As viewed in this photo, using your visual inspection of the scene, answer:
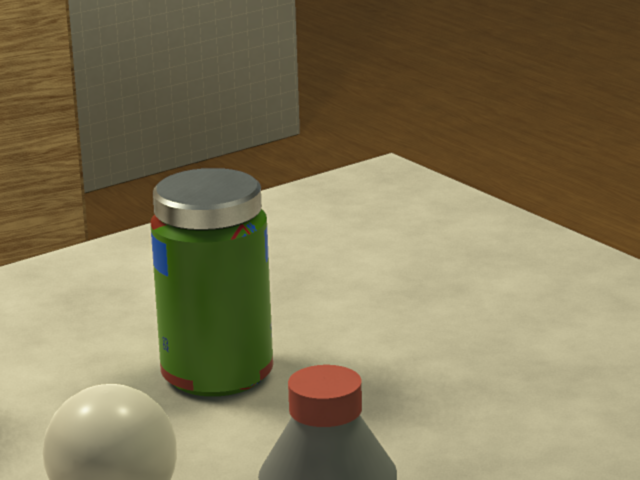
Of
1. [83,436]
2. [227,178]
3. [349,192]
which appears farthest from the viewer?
[349,192]

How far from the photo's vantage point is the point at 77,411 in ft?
3.052

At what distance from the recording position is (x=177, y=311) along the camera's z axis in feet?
3.455

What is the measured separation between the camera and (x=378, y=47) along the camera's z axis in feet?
13.255

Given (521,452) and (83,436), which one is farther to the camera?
(521,452)

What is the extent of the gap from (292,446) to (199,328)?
282 mm

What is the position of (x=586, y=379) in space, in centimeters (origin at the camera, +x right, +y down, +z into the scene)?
(15.1, 7.9, 108.0)

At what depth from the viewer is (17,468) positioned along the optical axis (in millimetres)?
1006

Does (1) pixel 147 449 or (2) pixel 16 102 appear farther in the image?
(2) pixel 16 102

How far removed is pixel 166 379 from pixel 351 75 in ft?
9.268

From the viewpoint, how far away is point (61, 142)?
228.5 cm

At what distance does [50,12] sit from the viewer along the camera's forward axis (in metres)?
2.222

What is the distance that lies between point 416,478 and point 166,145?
2433 millimetres

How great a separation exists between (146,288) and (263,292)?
0.556 ft

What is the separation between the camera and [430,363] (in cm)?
110.4

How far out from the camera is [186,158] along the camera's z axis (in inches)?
134.35

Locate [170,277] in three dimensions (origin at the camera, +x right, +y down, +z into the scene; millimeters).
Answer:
(-82, 21, 1047)
